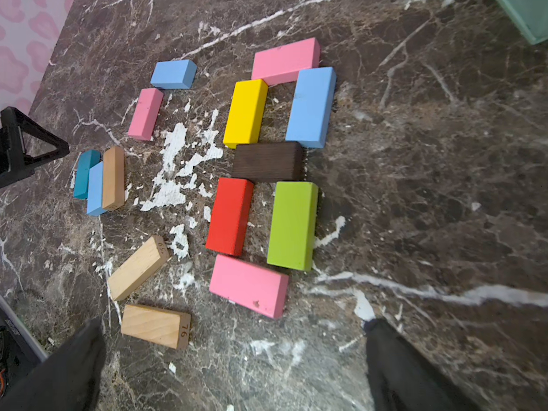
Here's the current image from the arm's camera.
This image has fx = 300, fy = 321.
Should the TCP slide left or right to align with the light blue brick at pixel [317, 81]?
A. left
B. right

B.

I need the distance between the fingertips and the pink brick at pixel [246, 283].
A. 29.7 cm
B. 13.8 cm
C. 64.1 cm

B.

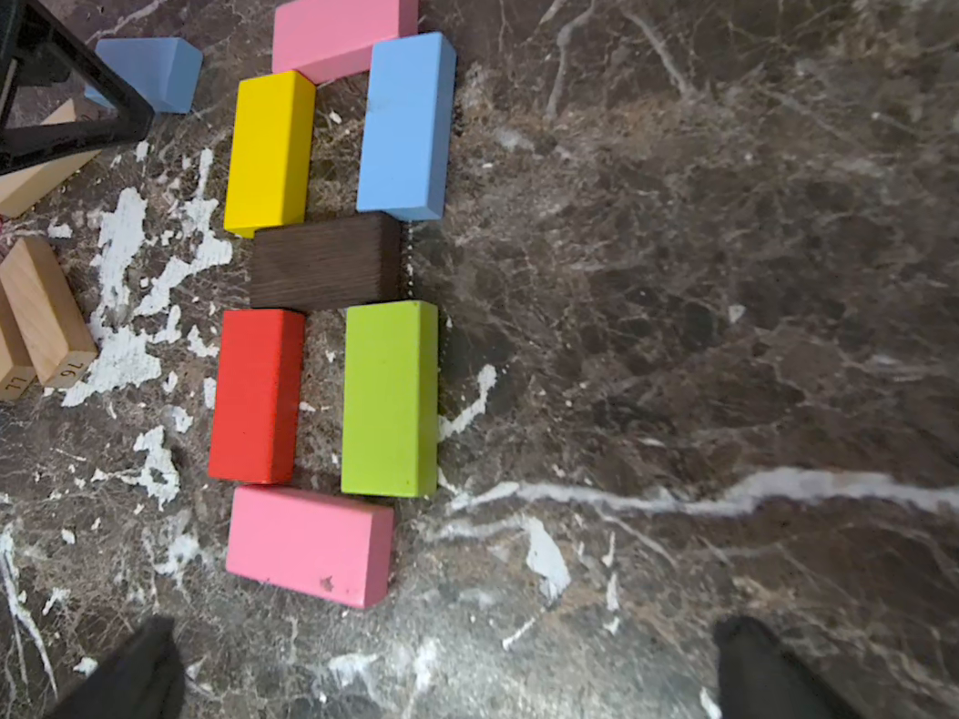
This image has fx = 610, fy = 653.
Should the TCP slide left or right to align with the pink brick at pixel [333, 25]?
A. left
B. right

A.

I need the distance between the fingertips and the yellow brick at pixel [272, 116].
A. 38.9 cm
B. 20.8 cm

B.

